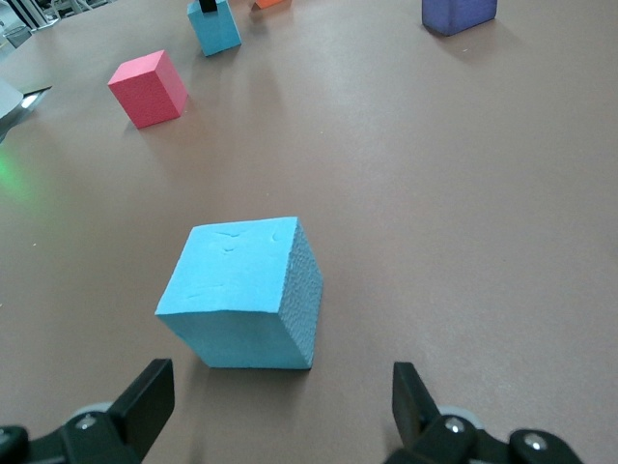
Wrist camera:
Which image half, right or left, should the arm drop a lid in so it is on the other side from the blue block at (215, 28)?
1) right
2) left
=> 1
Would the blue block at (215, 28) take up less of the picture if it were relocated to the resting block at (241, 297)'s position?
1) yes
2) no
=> 2
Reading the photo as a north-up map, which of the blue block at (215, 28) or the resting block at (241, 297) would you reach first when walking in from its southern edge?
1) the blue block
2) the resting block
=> 2
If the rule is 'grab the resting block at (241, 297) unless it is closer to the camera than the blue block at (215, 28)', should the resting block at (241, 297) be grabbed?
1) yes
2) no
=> 2
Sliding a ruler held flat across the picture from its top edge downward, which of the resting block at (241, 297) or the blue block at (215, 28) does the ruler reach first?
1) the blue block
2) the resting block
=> 1
